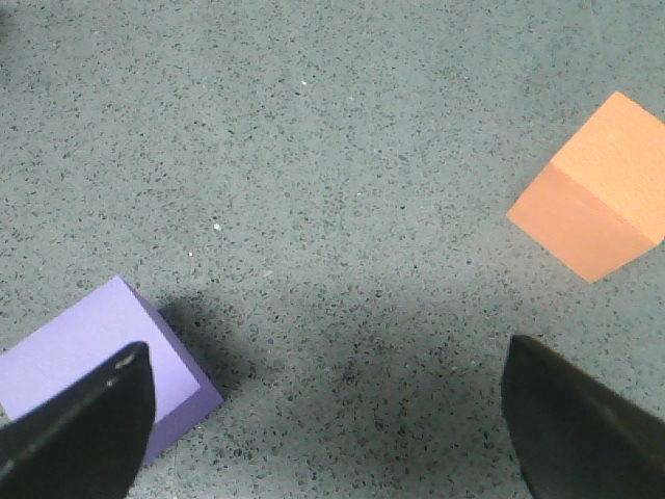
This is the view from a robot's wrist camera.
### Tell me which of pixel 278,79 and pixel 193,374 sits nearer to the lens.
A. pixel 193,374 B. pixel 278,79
A

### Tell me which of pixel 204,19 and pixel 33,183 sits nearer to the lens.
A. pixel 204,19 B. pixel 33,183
B

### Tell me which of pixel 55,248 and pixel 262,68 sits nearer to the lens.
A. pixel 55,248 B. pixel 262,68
A

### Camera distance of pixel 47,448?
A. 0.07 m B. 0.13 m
A

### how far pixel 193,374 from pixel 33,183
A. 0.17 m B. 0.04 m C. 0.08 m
A

